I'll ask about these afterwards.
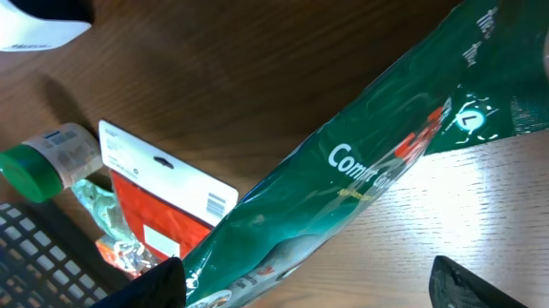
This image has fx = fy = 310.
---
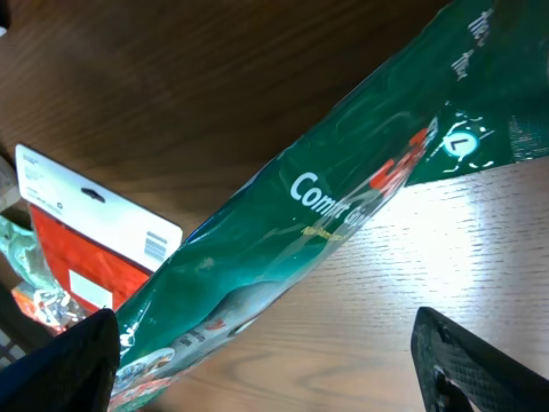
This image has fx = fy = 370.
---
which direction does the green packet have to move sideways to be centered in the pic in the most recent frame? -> Left.
